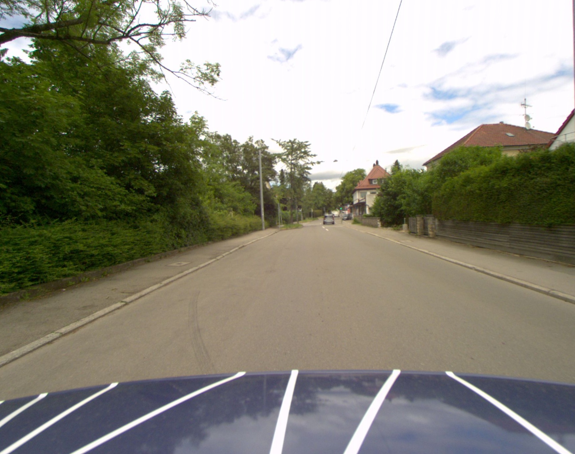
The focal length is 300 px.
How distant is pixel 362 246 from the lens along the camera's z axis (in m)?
14.3

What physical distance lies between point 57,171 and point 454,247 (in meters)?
13.4

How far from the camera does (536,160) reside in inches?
330

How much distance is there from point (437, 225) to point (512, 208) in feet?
19.7

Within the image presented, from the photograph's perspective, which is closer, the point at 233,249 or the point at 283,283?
the point at 283,283

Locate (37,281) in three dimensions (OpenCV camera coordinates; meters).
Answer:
(-5.31, 1.15, 6.59)

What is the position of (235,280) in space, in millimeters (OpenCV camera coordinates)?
(-1389, 1414, 8127)

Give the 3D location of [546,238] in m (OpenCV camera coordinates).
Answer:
(7.47, 0.33, 8.48)

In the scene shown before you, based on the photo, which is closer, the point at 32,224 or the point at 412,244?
the point at 32,224

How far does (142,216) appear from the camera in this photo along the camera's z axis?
455 inches

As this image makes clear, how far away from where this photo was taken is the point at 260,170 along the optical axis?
39889mm

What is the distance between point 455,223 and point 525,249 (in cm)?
448

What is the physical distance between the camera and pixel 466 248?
474 inches

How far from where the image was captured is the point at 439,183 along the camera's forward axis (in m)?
14.8

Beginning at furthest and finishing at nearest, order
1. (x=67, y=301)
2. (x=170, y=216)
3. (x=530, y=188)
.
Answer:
(x=170, y=216) → (x=530, y=188) → (x=67, y=301)

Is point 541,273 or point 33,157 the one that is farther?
point 541,273

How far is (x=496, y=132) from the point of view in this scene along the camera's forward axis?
3007cm

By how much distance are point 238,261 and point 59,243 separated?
5.74m

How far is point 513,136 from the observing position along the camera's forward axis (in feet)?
94.6

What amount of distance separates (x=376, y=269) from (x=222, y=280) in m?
4.27

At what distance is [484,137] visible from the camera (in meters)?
29.2

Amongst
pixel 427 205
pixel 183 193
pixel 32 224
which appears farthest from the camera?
pixel 427 205

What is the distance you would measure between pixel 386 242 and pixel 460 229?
3971 millimetres
